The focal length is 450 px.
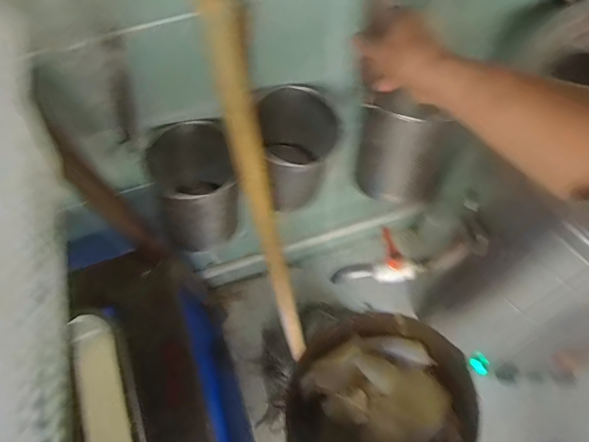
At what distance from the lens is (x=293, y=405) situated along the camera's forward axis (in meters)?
0.497

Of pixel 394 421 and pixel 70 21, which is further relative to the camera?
pixel 394 421

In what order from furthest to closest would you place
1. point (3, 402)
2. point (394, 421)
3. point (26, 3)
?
1. point (394, 421)
2. point (26, 3)
3. point (3, 402)

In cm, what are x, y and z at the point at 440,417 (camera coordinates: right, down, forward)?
(16.4, 22.0, 49.7)

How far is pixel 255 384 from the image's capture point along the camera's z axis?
1121 mm

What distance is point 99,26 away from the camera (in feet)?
1.457

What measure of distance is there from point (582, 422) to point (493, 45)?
3.047 feet

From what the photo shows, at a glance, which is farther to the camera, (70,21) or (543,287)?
(543,287)

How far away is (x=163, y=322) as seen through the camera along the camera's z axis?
69.1cm

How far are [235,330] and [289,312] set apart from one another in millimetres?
402

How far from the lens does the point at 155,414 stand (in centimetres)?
59.0

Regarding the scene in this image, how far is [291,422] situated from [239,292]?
712mm

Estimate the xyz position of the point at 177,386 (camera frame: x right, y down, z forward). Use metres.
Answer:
(-0.165, 0.234, 0.645)

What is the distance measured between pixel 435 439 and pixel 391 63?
0.402 m

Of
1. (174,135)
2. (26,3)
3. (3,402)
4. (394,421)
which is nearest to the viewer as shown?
(3,402)

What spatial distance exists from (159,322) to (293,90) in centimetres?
39.6

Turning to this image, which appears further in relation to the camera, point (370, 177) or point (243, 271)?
point (243, 271)

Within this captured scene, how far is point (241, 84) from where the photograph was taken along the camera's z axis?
49.8cm

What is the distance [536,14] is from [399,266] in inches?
19.48

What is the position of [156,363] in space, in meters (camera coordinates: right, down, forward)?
(-0.193, 0.200, 0.640)

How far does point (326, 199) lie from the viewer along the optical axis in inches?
41.88

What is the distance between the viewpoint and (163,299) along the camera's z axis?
2.360ft

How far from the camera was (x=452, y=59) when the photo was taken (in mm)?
414
